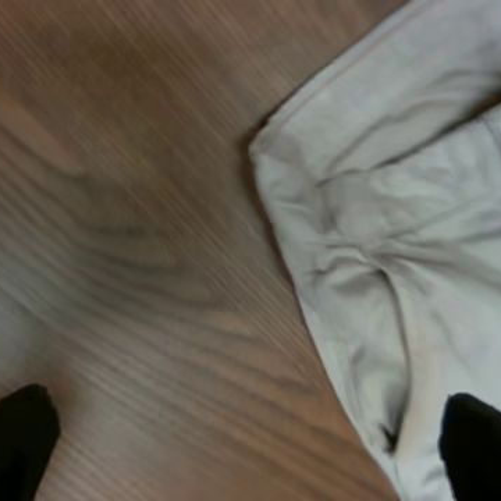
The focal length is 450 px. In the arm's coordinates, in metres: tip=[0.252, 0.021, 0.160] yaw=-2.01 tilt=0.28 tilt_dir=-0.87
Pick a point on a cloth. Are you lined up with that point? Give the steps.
Cloth: at (475, 157)
Going straight down, the gripper lands at: (214, 252)
Offset right in the image ≈ 0.149 m
Offset up in the image ≈ 0.054 m
Image right, in the arm's axes = (cos(yaw), sin(yaw)) = (cos(-2.01), sin(-2.01)) = (-0.425, -0.905)
Image up, in the arm's axes = (-sin(yaw), cos(yaw)) = (0.905, -0.425)
Move = offset right × image right + offset up × image up = 0.149 × (-0.425, -0.905) + 0.054 × (0.905, -0.425) = (-0.014, -0.158) m
New position = tip + move = (0.252, 0.021) + (-0.014, -0.158) = (0.238, -0.137) m
Length of the move = √((-0.014)² + (-0.158)²) = 0.159 m
Lined up (within 0.02 m)? 0.159 ≥ 0.02, so no
